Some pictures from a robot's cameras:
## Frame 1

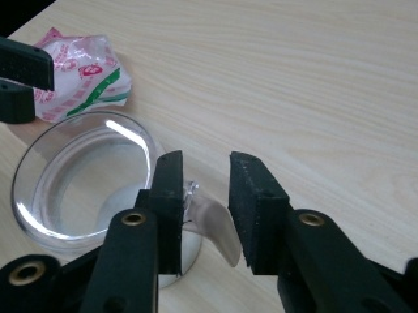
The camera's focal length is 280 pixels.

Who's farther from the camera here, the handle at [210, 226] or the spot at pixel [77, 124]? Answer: I'd go with the spot at pixel [77, 124].
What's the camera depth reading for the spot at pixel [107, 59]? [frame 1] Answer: It's about 0.287 m away.
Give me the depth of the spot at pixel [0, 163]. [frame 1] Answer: The depth is 0.295 m.
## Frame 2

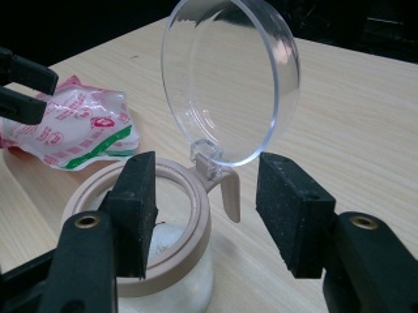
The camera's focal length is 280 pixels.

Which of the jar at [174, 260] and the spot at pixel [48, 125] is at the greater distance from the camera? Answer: The spot at pixel [48, 125] lies farther out.
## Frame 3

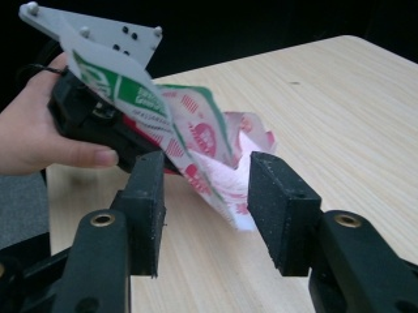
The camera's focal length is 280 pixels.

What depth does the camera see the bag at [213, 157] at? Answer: 0.160 m, roughly.
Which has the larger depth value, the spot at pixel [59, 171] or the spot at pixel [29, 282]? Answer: My answer is the spot at pixel [59, 171].
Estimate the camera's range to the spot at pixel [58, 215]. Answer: I'd estimate 0.277 m.
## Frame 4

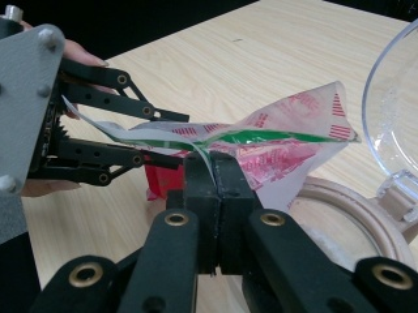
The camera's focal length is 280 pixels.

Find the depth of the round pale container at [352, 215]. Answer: Close to 0.146 m.
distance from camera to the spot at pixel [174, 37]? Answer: That's 0.514 m.
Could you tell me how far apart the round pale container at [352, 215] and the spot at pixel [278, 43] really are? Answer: Approximately 0.377 m.
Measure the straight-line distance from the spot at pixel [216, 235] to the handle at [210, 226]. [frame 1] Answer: Approximately 0.005 m.
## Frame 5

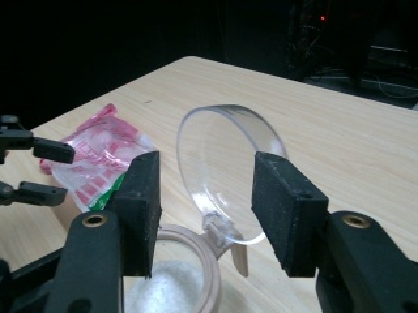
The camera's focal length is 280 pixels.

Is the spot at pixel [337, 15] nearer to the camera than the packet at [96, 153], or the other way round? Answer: The packet at [96, 153].
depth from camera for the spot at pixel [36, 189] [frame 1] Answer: 0.148 m or so.
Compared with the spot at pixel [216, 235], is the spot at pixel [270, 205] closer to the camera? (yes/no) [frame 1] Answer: Yes.
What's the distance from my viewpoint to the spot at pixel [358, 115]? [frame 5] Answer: 0.454 m, roughly.
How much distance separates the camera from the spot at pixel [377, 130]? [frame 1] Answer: It's 0.244 m away.
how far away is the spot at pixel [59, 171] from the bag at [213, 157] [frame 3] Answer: roughly 0.240 m
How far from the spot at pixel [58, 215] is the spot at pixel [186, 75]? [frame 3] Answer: ~0.306 m
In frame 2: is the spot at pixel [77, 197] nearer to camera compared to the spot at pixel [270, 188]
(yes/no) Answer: No.
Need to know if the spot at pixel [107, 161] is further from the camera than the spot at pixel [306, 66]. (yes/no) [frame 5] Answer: No.
